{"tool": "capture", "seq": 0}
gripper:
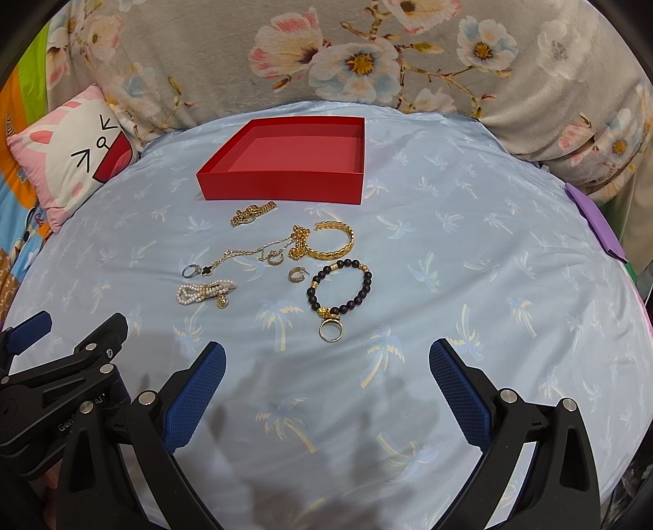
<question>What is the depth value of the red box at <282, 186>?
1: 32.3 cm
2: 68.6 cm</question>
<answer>1</answer>
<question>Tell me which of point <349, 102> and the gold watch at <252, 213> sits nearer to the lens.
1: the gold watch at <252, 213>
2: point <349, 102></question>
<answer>1</answer>
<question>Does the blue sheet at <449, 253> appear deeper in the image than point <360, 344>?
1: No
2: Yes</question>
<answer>2</answer>
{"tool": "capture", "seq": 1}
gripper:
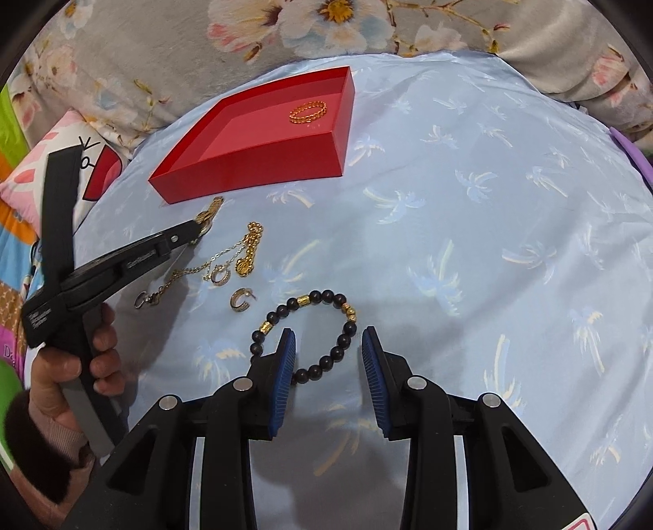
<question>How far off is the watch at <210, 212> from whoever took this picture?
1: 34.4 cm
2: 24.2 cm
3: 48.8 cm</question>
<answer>2</answer>
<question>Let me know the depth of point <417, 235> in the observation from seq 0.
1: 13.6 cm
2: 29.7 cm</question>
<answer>2</answer>
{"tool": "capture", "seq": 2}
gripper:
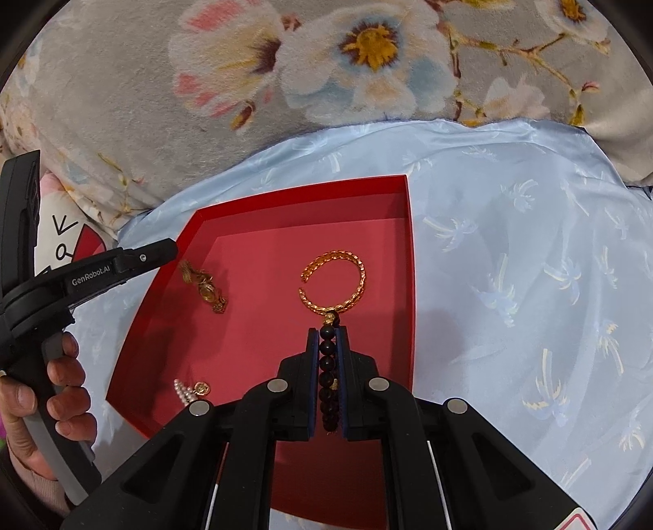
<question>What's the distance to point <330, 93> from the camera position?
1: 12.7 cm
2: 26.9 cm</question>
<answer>2</answer>
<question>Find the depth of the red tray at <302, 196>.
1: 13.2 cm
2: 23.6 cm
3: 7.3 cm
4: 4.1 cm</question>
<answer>2</answer>
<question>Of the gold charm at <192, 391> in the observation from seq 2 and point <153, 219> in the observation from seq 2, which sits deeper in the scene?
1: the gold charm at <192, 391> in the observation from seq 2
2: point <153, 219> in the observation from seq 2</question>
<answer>2</answer>
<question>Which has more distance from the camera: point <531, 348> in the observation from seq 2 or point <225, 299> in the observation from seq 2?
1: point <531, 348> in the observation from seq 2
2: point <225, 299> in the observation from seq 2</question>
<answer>2</answer>
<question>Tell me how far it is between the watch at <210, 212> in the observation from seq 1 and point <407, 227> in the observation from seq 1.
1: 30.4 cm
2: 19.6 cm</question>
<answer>2</answer>
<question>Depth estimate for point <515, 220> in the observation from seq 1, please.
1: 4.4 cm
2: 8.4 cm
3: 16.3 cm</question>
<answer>3</answer>
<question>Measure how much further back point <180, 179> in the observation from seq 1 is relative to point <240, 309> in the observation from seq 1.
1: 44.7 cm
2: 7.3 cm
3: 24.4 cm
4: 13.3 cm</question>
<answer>2</answer>
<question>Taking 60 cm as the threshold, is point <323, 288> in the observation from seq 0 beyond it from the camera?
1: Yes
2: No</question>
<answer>2</answer>
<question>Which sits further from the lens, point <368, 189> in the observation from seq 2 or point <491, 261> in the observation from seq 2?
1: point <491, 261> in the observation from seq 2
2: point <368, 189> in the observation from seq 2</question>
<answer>2</answer>
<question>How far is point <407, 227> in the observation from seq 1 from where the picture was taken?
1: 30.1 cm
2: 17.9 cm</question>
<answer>2</answer>
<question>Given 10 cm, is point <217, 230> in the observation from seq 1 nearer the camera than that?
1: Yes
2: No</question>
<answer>2</answer>
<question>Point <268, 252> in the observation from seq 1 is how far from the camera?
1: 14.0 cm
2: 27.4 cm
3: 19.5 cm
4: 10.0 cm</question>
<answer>3</answer>
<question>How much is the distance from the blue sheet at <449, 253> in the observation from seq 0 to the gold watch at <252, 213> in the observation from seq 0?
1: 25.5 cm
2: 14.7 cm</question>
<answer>1</answer>
